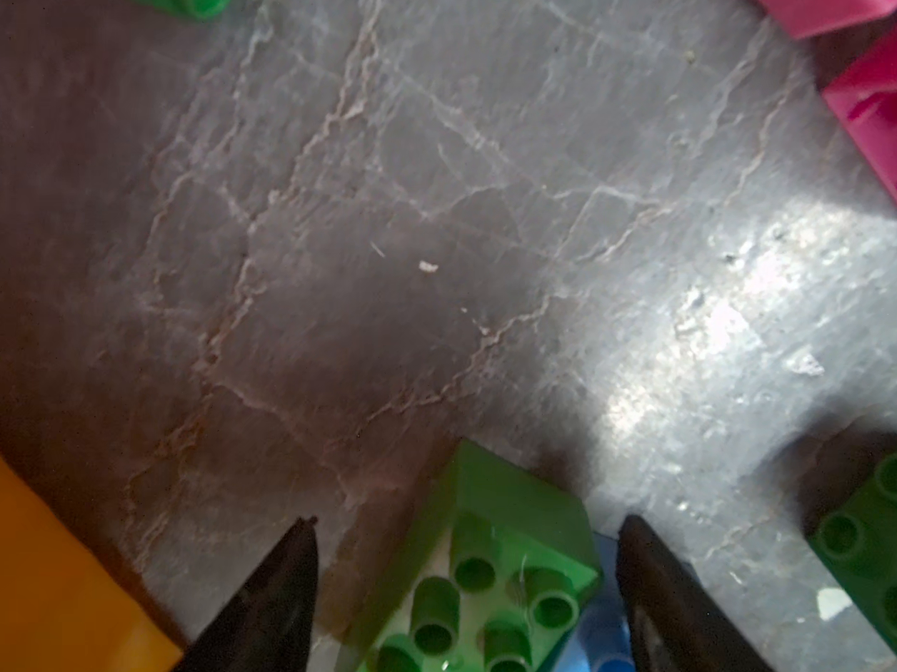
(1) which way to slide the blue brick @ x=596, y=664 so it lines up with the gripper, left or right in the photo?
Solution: left
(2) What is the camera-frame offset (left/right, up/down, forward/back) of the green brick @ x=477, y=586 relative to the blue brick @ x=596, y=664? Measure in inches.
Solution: left 0.9 inches; up 0.8 inches; back 0.3 inches
